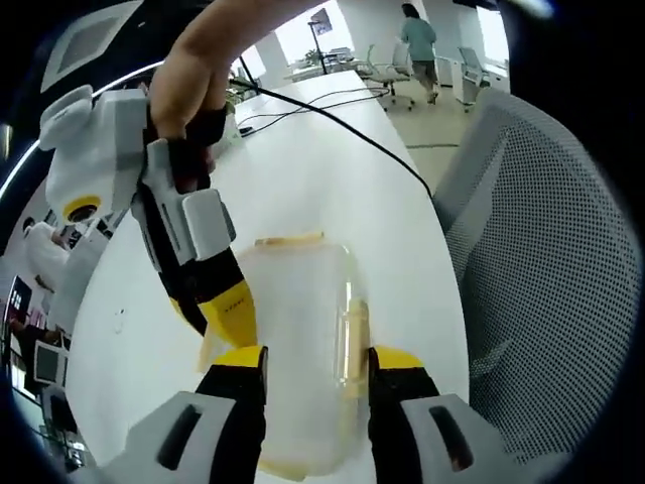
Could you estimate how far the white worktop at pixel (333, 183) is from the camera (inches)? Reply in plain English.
The white worktop at pixel (333, 183) lies at roughly 12.9 in from the camera.
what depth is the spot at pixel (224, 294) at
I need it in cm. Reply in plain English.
The depth of the spot at pixel (224, 294) is 9.8 cm.
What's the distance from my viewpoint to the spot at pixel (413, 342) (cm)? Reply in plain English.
From the viewpoint of this photo, the spot at pixel (413, 342) is 16.3 cm away.
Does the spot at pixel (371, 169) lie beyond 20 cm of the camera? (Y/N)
Y.
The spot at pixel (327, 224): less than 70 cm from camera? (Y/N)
Y.
